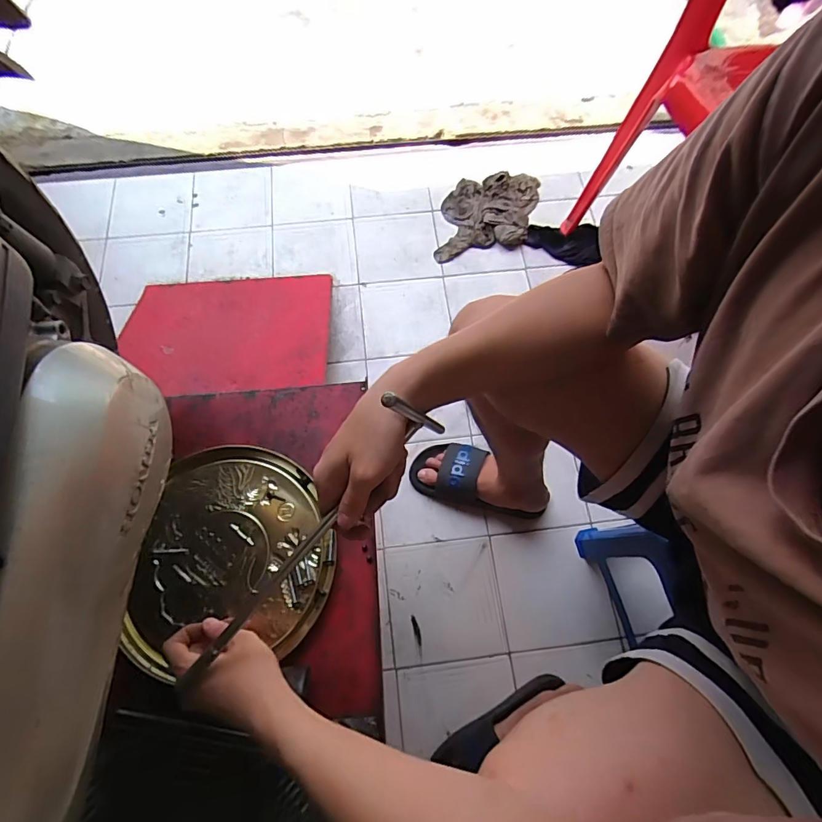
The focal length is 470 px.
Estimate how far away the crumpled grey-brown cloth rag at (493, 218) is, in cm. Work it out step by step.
Endpoints: (436, 261), (538, 180)
True size ≈ 31.8 cm
Apparent size = √((538 − 436)² + (261 − 180)²) = 130 px
Distance = focal length × true size ÷ apparent size = 470 × 31.8 ÷ 130 = 115.0 cm
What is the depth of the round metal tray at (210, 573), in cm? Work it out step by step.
Endpoints: (172, 462), (172, 684)
True size ≈ 26.3 cm
Apparent size = 684 − 462 = 222 px
Distance = focal length × true size ÷ apparent size = 470 × 26.3 ÷ 222 = 55.7 cm
